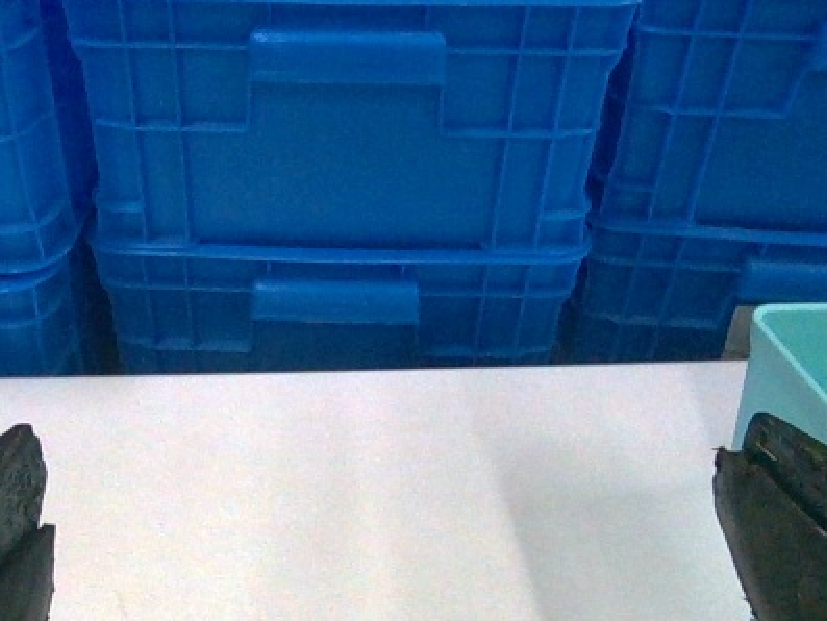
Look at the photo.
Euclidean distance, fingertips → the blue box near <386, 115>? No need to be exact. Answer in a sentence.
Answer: The separation between the fingertips and the blue box near <386, 115> measures 39 cm.
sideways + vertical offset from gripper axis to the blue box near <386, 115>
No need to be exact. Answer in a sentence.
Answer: The in-plane displacement from the gripper axis to the blue box near <386, 115> amounts to 3 cm to the right and 11 cm down.
